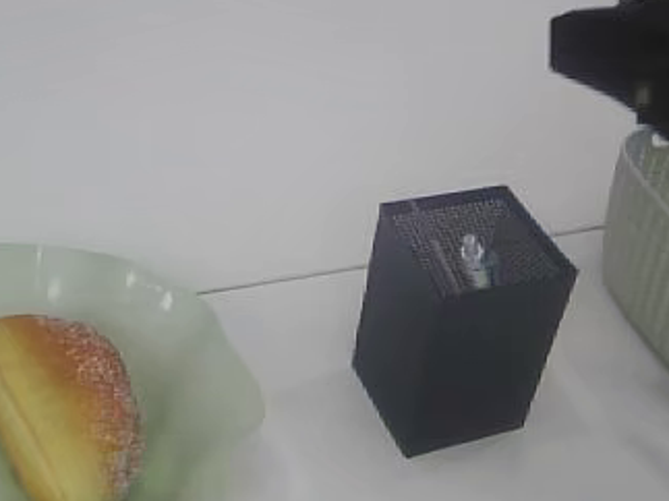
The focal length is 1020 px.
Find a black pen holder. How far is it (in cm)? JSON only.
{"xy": [471, 284], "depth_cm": 44.8}
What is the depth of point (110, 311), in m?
0.506
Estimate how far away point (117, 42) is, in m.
0.778
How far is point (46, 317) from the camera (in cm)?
47.5
